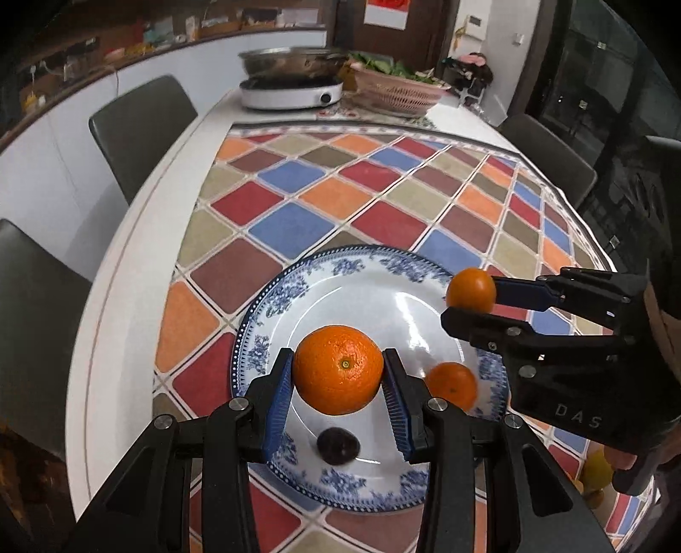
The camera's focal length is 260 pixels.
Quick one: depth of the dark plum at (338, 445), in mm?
135mm

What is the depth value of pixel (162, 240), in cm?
24.1cm

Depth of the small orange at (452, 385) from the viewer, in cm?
15.0cm

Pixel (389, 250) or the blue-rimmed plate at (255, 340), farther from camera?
pixel (389, 250)

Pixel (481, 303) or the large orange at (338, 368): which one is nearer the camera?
the large orange at (338, 368)

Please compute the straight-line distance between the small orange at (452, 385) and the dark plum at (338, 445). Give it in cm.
8.1cm

